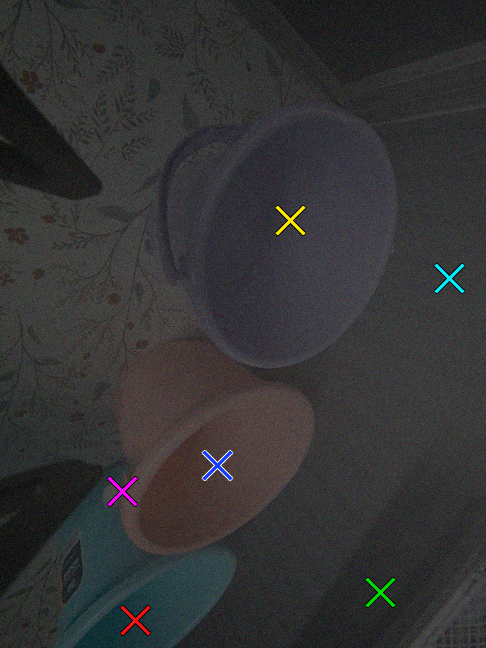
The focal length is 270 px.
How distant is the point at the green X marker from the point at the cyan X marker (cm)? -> 39
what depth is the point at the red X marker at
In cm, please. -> 38
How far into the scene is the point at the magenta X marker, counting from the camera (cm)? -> 23
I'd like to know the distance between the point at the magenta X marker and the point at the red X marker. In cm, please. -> 32
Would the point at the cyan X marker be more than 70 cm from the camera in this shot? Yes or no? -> No.
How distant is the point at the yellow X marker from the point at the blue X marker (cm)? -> 35
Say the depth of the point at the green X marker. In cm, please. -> 33
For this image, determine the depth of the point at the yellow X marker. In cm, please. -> 35
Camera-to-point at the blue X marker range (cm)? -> 39
